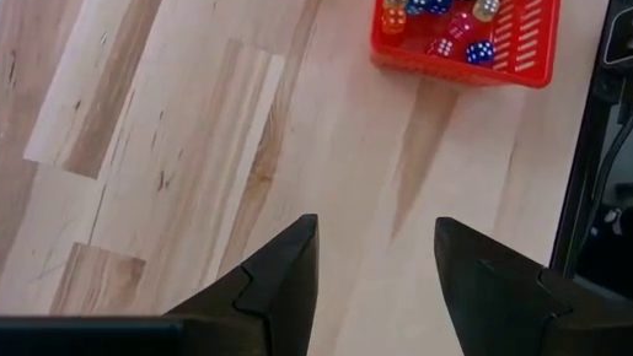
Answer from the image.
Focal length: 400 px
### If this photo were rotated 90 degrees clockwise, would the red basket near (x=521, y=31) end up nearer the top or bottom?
Bottom.

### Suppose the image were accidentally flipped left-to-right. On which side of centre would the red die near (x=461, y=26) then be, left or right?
Left.

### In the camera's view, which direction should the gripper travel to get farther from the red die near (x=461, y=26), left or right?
Left.

